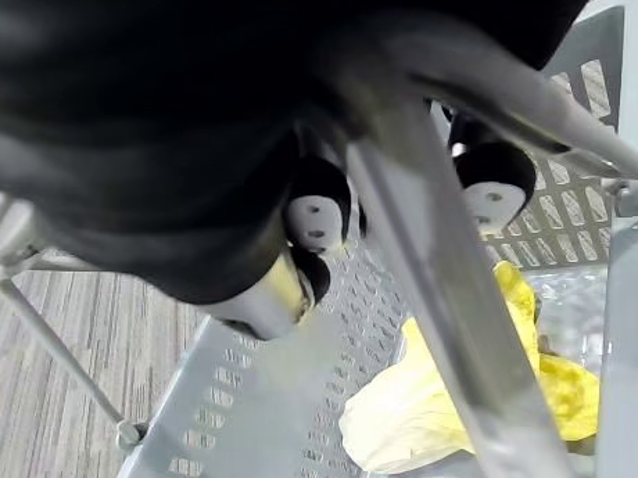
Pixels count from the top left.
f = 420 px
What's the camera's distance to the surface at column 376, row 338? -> 366 millimeters.
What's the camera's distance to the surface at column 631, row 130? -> 178 millimeters.
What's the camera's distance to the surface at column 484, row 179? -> 93 millimeters.
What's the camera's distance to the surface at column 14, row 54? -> 46 millimeters.
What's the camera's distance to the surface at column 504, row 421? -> 73 millimeters.
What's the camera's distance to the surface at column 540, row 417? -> 74 millimeters.
